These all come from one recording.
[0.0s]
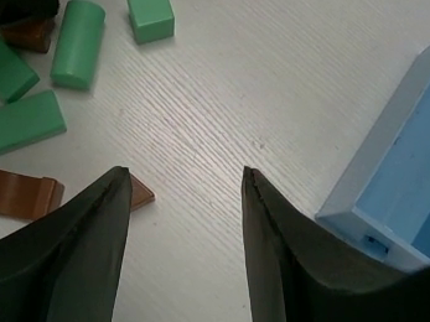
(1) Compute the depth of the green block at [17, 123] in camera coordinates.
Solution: About 33.9 cm.
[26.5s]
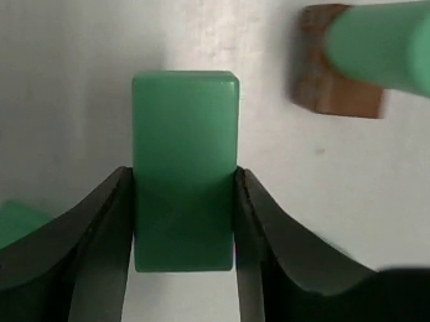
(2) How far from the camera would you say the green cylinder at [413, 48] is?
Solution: About 13.4 cm.
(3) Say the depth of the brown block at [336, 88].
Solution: About 19.8 cm.
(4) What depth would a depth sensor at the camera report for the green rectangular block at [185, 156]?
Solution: About 13.8 cm.
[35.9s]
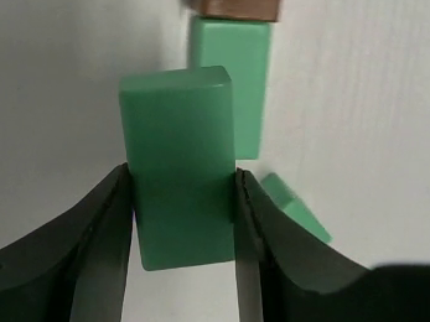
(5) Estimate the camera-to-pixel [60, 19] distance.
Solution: About 18.9 cm.
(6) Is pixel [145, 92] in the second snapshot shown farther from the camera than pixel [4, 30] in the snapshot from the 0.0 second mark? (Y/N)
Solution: N.
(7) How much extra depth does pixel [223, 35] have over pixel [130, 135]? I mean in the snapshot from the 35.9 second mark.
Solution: About 4.7 cm.
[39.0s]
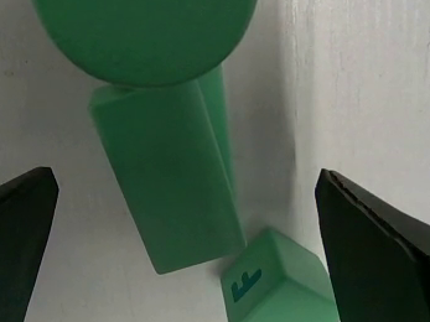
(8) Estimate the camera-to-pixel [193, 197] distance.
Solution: About 14.2 cm.
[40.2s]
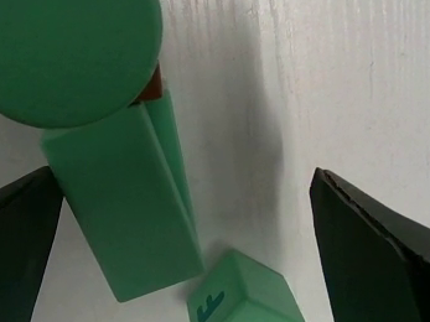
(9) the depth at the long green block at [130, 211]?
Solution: About 14.2 cm.
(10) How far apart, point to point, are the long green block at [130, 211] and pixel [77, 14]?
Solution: About 8.8 cm.
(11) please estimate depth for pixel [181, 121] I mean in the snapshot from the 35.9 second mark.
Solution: About 13.0 cm.
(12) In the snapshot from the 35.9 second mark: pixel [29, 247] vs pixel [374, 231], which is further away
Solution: Pixel [374, 231].
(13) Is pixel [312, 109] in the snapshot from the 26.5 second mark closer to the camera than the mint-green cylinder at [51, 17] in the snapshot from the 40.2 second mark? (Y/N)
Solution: N.
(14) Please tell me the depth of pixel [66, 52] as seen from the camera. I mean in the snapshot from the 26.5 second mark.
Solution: About 20.3 cm.
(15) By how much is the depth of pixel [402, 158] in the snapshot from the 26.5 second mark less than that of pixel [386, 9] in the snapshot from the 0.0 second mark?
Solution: 15.6 cm.
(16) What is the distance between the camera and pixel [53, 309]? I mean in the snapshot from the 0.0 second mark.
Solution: About 7.8 cm.
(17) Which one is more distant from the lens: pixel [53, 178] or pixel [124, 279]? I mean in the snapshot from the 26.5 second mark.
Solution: Pixel [53, 178].
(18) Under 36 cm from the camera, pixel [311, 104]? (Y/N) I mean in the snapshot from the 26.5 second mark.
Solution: Y.
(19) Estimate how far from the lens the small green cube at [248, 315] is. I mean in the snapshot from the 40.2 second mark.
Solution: About 16.6 cm.
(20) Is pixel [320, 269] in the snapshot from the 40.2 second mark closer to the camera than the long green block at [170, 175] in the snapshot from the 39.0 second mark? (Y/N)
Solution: N.
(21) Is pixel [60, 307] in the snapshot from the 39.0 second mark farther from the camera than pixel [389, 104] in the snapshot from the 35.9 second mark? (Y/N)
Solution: N.
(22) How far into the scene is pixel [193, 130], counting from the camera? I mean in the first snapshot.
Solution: About 36.6 cm.
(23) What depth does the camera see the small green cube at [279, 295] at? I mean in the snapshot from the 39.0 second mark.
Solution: About 16.3 cm.
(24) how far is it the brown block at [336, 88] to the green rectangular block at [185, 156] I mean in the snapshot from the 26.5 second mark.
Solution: About 8.8 cm.
